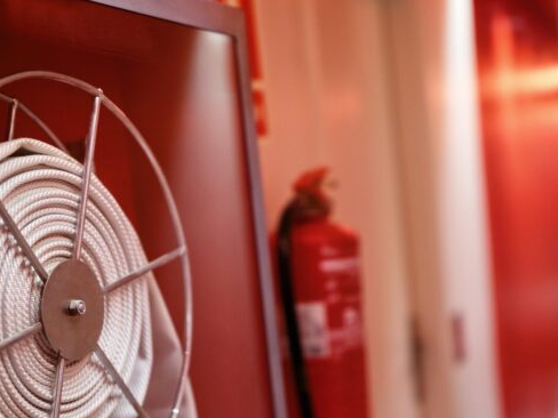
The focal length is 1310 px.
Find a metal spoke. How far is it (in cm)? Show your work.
Position in the image: (87, 174)
Edge pixels: (76, 257), (98, 90)
Size in pixels = sqrt((98 - 76)^2 + (257 - 90)^2) = 168 px
Real size: about 17.6 cm
Depth = focal length * real size / size in pixels = 1310 * 17.6 / 168 = 137.2 cm
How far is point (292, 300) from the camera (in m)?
1.989
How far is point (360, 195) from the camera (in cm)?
232.7
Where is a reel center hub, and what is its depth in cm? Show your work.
Position in the image: (72, 310)
Edge pixels: (72, 259), (73, 360)
Size in pixels = sqrt((73 - 72)^2 + (360 - 259)^2) = 101 px
Real size: about 10.2 cm
Depth = focal length * real size / size in pixels = 1310 * 10.2 / 101 = 132.3 cm
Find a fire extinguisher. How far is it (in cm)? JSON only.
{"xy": [325, 355], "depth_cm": 197.7}
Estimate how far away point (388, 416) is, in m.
2.358
